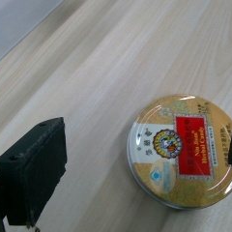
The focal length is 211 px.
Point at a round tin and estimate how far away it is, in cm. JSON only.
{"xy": [183, 155], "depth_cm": 12.3}
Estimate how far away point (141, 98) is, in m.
0.17
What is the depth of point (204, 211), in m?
0.13
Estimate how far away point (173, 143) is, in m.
0.13
